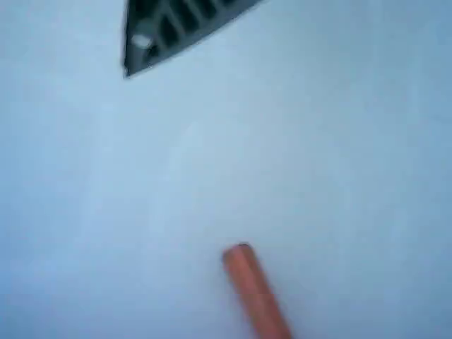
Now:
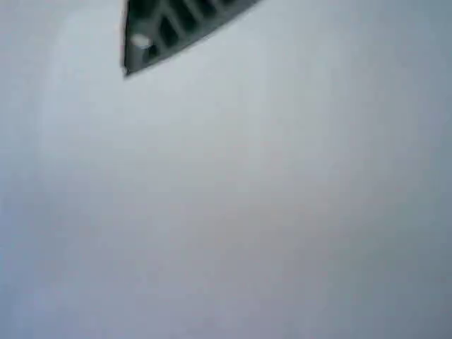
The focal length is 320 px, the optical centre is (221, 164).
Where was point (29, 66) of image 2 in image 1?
[103, 114]
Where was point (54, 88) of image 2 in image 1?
[123, 137]
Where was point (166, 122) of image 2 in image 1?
[216, 185]
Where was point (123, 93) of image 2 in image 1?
[184, 154]
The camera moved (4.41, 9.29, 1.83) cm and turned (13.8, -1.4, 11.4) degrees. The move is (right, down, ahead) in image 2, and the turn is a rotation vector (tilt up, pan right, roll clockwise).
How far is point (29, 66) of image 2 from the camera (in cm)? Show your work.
In image 1: (103, 114)
Lens distortion: small
Corrected for the turn = (103, 114) rotated by (-13.8, 1.4, -11.4) degrees = (112, 214)
Parallax in y = 214 - 66 = 148 px
Pixels from centre = 214 - 164 = 50 px
Depth = (focal length * move down - pixels from centre * move ahead) / parallax = (320 * 9.29 - 50 * 1.83) / 148 = (2972.8 - 91.5) / 148 = 2881.3 / 148 = 19.5 cm
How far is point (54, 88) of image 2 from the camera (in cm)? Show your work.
In image 1: (123, 137)
Lens distortion: small
Corrected for the turn = (123, 137) rotated by (-13.8, 1.4, -11.4) degrees = (134, 233)
Parallax in y = 233 - 88 = 145 px
Pixels from centre = 233 - 164 = 69 px
Depth = (focal length * move down - pixels from centre * move ahead) / parallax = (320 * 9.29 - 69 * 1.83) / 145 = (2972.8 - 126.27) / 145 = 2846.53 / 145 = 19.6 cm
